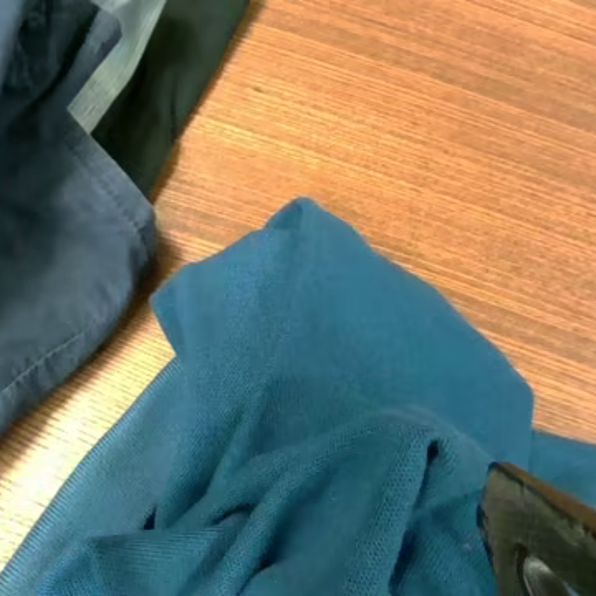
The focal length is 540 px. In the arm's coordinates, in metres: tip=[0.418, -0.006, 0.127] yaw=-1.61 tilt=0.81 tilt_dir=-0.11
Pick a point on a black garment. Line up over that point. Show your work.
Black garment: at (144, 121)
Spot straight below the gripper: (200, 492)
Offset right in the picture ≈ -0.031 m
Offset up in the picture ≈ 0.174 m
Picture right, in the arm's axes = (cos(yaw), sin(yaw)) = (cos(-1.61), sin(-1.61)) = (-0.039, -0.999)
Picture up, in the arm's axes = (-sin(yaw), cos(yaw)) = (0.999, -0.039)
Move = offset right × picture right + offset up × picture up = -0.031 × (-0.039, -0.999) + 0.174 × (0.999, -0.039) = (0.175, 0.024) m
New position = tip + move = (0.418, -0.006) + (0.175, 0.024) = (0.593, 0.018) m
Length of the move = √(0.175² + 0.024²) = 0.177 m
Already lined up (within 0.02 m)? 0.177 ≥ 0.02, so no
